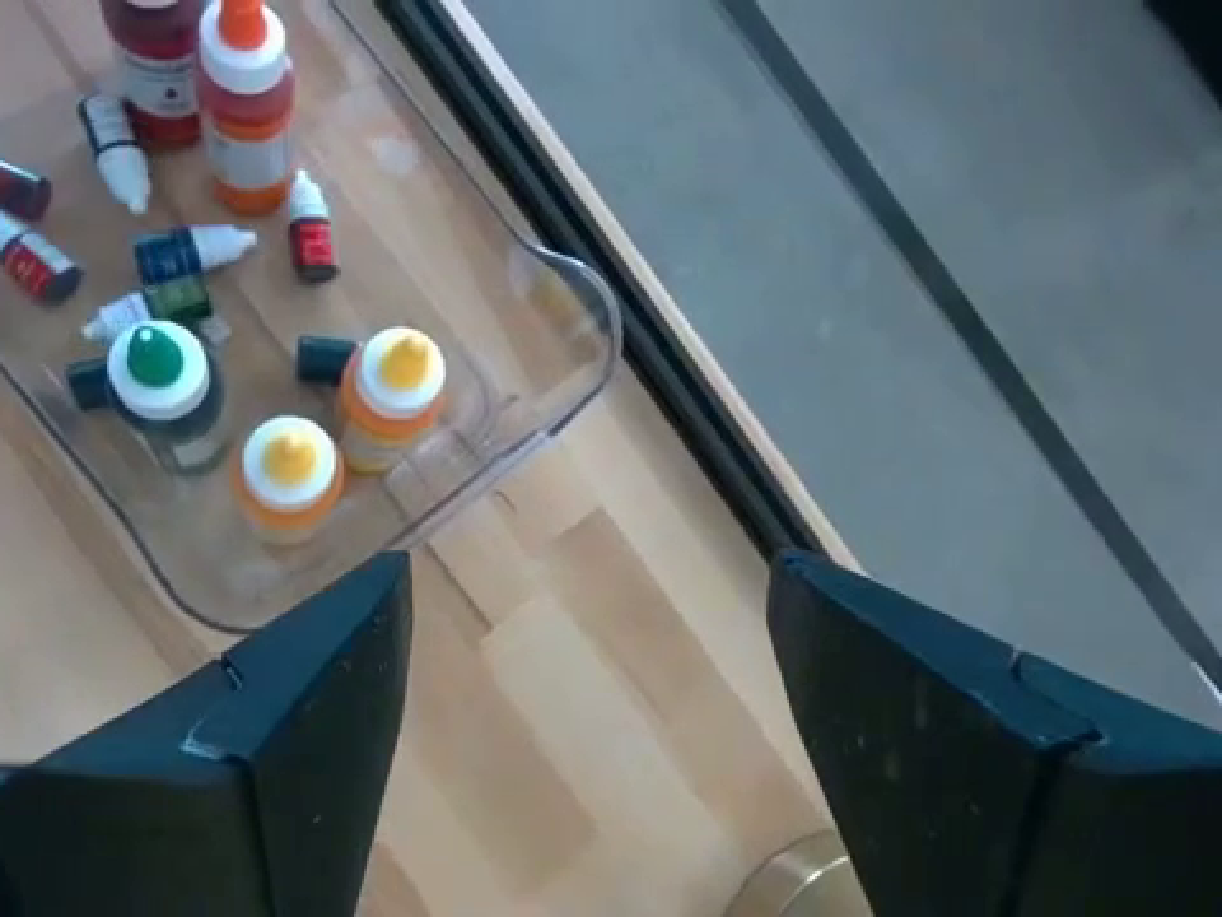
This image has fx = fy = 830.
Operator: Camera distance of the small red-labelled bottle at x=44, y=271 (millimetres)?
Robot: Close to 325 millimetres.
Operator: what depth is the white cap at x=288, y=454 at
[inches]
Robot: The camera is 9.5 inches from the white cap at x=288, y=454.
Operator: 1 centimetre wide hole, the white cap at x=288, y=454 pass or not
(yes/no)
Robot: no
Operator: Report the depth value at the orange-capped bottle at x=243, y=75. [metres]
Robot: I'd say 0.274 metres.
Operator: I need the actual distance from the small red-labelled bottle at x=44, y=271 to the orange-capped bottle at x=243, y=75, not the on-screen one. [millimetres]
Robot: It comes to 122 millimetres.
